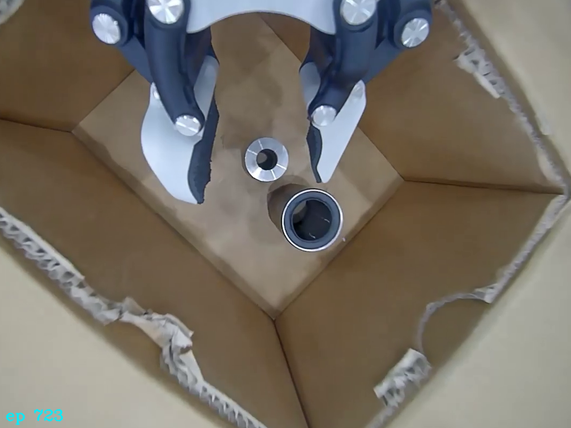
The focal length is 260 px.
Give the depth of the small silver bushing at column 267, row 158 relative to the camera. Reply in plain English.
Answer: Roughly 9.0in from the viewpoint.
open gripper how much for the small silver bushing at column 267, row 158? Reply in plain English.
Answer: I'd put it at 1.5in.
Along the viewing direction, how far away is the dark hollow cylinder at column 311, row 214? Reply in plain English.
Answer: 9.1in.
